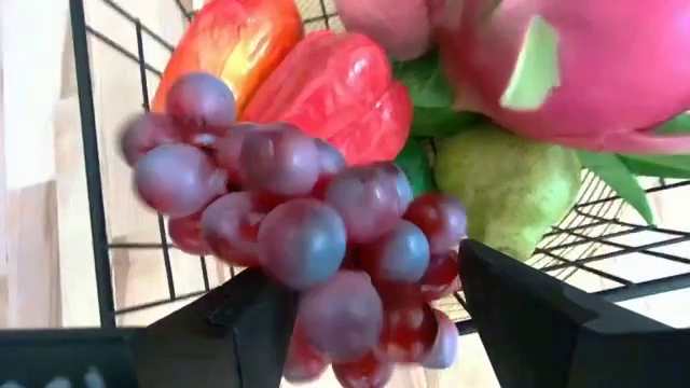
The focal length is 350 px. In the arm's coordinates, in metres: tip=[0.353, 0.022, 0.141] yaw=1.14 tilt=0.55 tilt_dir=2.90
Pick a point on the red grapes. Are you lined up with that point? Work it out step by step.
Red grapes: pixel (313, 253)
Spot straight below the gripper: (389, 256)
Gap right in the image ≈ -0.015 m
Gap up in the image ≈ -0.001 m
Image right, in the arm's axes = (cos(yaw), sin(yaw)) = (cos(1.14), sin(1.14)) = (0.418, 0.909)
Image up, in the arm's axes = (-sin(yaw), cos(yaw)) = (-0.909, 0.418)
Move = gap right * image right + gap up * image up = -0.015 * (0.418, 0.909) + (-0.001) * (-0.909, 0.418) = (-0.005, -0.014) m
Target = tip + move = (0.353, 0.022) + (-0.005, -0.014) = (0.348, 0.008) m
Distance to move = sqrt((-0.005)^2 + (-0.014)^2) = 0.015 m
Lined up (within 0.02 m)? 0.015 < 0.02, so yes
